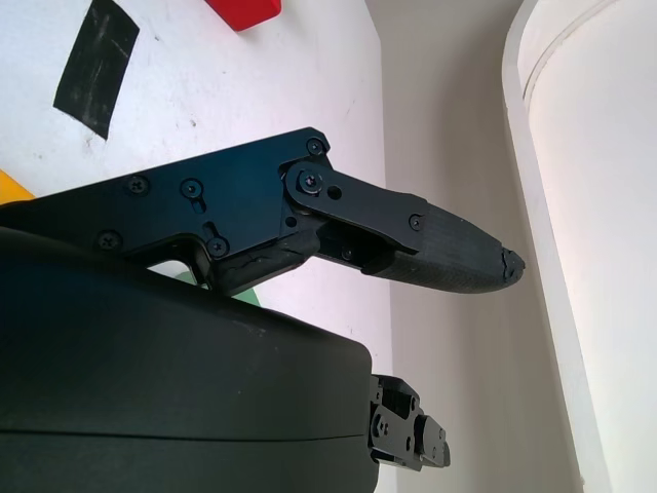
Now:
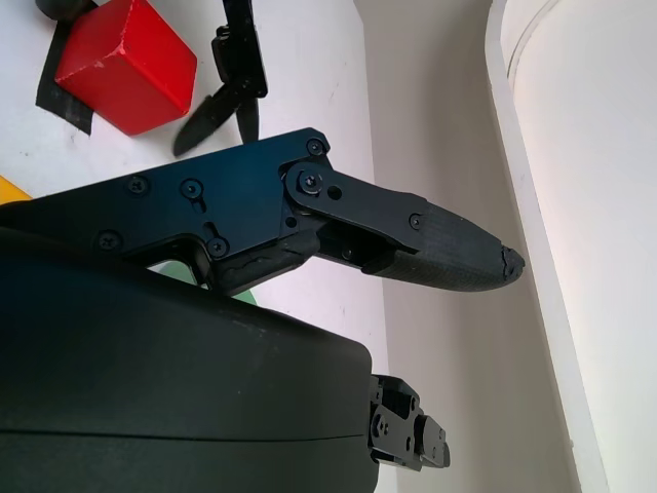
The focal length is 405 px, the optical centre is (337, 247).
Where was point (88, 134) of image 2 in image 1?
[105, 138]
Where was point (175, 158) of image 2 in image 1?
hidden
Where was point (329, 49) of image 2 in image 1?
[346, 65]
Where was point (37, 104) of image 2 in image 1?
[55, 106]
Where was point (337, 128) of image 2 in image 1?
[351, 144]
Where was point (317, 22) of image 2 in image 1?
[336, 38]
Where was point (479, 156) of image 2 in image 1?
[493, 178]
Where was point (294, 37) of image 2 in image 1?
[313, 51]
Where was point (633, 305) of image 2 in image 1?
out of view
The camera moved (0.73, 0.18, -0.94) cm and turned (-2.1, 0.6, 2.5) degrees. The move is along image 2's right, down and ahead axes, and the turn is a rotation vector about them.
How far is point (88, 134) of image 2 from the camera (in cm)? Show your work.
Same point in image 1: (105, 138)
Lens distortion: small
Corrected for the turn = (105, 138) rotated by (2.1, -0.6, -2.5) degrees = (92, 132)
Disparity in x = 92 - 88 = 4 px, too small to triangulate
Depth by eye ≈ 22.2 cm
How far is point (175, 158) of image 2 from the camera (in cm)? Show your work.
Same point in image 1: hidden, so can't triangulate
Depth by eye ≈ 28.7 cm
